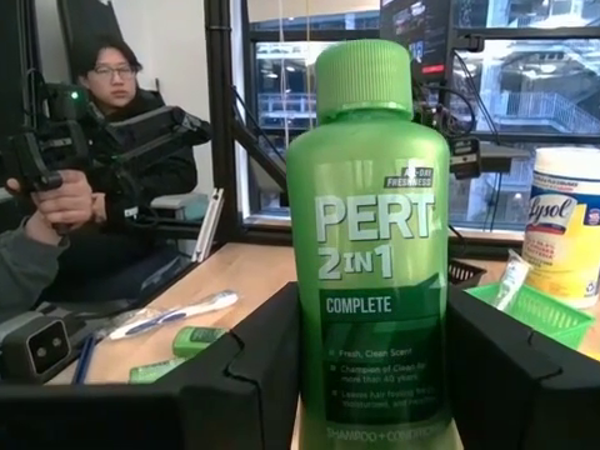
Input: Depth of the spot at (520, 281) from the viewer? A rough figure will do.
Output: Roughly 19 in
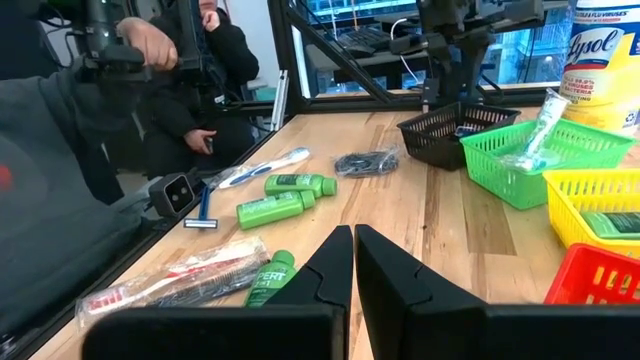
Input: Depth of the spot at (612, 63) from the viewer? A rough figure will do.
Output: Roughly 17 in
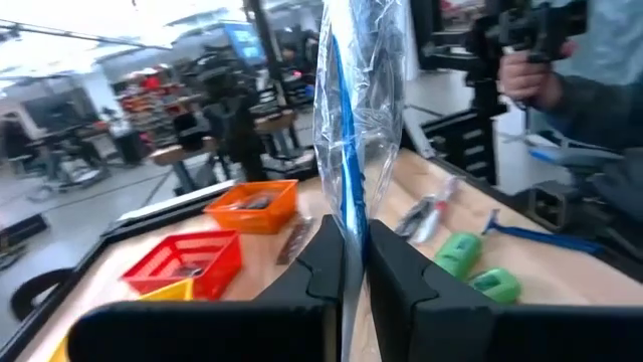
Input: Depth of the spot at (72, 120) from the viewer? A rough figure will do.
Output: Roughly 168 in
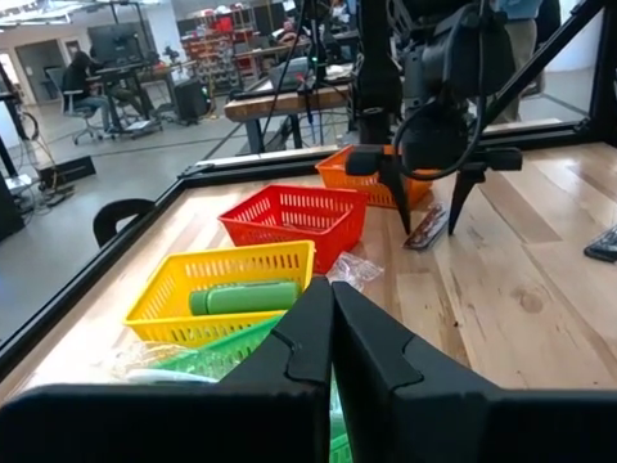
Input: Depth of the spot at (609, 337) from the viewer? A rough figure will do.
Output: Roughly 13 in
